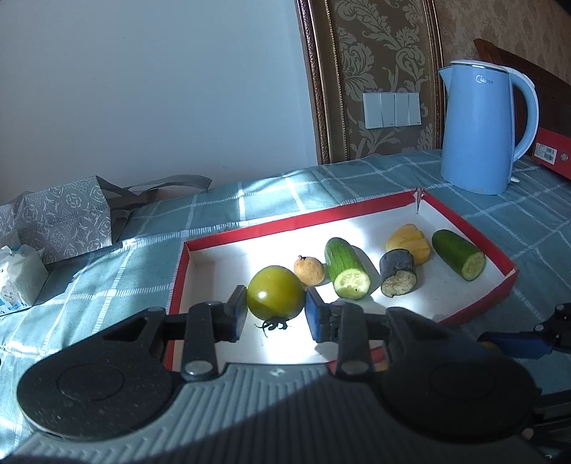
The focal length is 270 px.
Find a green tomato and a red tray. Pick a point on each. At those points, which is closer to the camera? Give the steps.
Green tomato: pixel (276, 293), depth ≈ 13.2 cm
Red tray: pixel (475, 307), depth ≈ 16.0 cm
Depths: 13.2 < 16.0
Closer: green tomato
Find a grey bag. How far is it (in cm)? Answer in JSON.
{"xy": [64, 218], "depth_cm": 34.8}
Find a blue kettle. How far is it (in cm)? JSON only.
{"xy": [482, 132], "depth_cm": 32.6}
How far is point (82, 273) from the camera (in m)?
0.325
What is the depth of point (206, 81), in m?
0.548
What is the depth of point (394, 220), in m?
0.322
